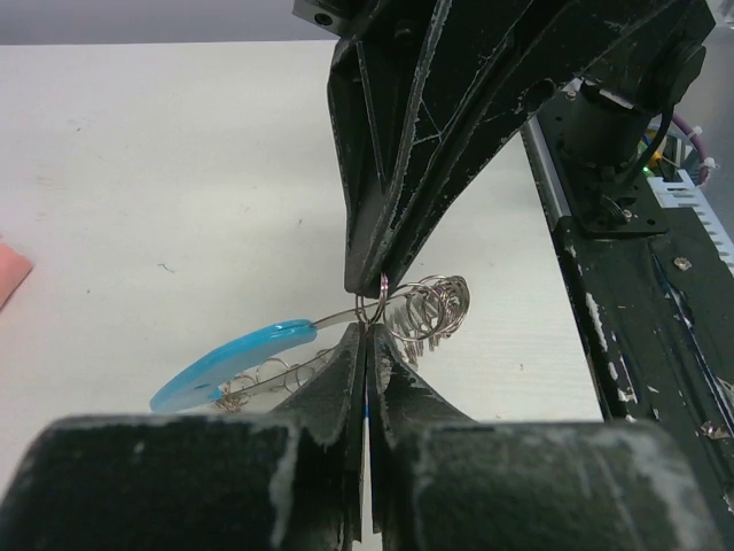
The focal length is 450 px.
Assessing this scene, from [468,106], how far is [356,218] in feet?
0.176

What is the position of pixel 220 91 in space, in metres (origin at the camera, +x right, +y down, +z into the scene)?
(-0.171, -0.204, 0.497)

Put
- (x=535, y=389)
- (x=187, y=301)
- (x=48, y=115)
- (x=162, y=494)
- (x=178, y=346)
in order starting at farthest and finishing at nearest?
(x=48, y=115) > (x=187, y=301) > (x=178, y=346) > (x=535, y=389) > (x=162, y=494)

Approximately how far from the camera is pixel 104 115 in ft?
1.556

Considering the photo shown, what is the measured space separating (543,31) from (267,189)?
0.325m

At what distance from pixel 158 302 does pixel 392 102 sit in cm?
26.2

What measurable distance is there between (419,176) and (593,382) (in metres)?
0.228

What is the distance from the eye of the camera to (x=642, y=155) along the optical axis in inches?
15.17

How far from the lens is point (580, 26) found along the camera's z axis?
0.333 feet

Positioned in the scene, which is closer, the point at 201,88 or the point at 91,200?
the point at 91,200

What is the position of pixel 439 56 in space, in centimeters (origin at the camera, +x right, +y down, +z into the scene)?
(1.6, -5.1, 10.5)

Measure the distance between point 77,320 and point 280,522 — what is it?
1.167 ft

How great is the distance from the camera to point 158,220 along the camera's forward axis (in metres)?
0.378

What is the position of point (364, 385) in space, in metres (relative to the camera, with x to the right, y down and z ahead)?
(-0.002, 0.024, 0.097)

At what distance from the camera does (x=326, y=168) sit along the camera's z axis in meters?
0.415

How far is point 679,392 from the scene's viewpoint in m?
0.279

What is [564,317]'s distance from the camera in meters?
0.316

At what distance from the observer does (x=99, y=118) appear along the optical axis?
47.0 centimetres

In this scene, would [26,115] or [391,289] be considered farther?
[26,115]

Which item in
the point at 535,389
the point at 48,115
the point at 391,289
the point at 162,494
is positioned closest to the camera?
the point at 162,494

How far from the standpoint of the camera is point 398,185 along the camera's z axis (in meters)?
0.126

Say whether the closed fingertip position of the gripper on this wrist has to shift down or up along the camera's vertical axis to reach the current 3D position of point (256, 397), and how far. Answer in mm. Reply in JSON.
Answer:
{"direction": "down", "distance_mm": 59}

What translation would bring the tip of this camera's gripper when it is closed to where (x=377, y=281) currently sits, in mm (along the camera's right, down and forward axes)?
(4, -17, -4)

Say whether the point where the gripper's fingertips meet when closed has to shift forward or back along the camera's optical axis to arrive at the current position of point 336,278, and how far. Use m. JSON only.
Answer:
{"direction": "forward", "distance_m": 0.190}

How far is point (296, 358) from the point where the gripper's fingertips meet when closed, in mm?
161

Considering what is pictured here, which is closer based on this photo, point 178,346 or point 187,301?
point 178,346

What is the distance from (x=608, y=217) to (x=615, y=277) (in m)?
0.055
